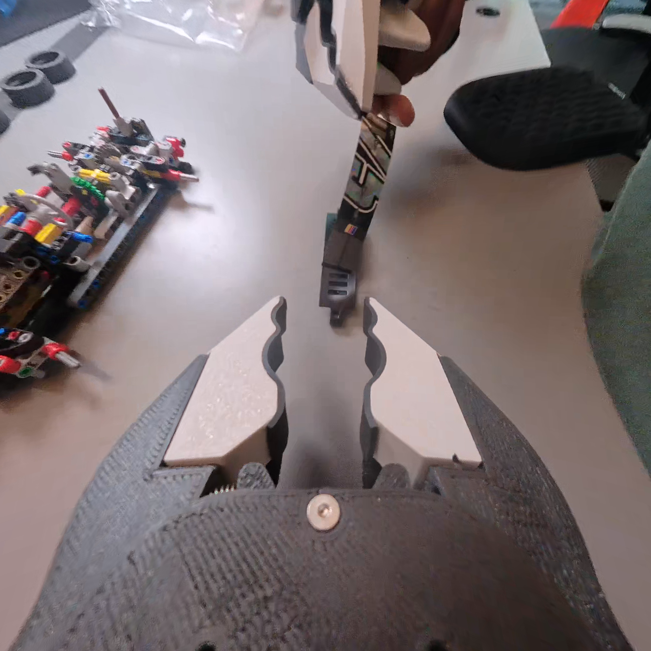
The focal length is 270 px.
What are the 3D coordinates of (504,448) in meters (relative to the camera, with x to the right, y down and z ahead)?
(0.043, 0.029, 0.065)

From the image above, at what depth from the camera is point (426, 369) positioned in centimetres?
8.9

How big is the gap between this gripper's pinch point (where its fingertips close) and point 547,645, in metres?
0.133

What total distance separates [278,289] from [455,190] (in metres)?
0.181

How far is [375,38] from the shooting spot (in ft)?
0.432

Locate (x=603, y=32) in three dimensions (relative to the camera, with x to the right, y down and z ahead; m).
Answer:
(0.692, -0.730, 0.680)

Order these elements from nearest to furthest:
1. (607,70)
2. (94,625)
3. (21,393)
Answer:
(94,625) < (21,393) < (607,70)

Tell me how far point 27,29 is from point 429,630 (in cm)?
65.7

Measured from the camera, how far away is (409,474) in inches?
2.57

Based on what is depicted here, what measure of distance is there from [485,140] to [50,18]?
57.1 centimetres

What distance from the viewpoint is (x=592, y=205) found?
234mm

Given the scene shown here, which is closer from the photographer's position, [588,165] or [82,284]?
[82,284]

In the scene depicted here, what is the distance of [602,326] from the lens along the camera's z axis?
187mm

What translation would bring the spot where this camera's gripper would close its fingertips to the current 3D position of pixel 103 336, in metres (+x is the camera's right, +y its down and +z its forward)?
(-0.147, 0.022, 0.028)

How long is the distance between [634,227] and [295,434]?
0.259 meters

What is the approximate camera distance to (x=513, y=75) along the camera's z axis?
0.285 m

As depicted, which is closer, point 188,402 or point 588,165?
point 188,402

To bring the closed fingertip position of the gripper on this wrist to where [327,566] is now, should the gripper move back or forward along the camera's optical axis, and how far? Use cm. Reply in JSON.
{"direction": "back", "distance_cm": 10.9}

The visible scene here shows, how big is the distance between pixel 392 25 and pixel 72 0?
20.44 inches

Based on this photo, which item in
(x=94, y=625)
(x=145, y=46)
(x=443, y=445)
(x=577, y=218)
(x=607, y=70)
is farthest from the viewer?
(x=607, y=70)

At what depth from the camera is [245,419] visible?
7.1 centimetres

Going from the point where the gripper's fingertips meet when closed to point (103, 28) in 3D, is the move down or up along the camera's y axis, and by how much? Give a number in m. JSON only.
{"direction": "up", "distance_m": 0.381}

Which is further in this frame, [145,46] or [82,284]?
[145,46]

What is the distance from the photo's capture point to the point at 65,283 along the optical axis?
0.184m

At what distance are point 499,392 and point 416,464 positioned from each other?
135 millimetres

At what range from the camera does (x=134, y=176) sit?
0.689 ft

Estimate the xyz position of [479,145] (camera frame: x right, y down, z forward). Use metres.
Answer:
(0.143, -0.167, 0.254)
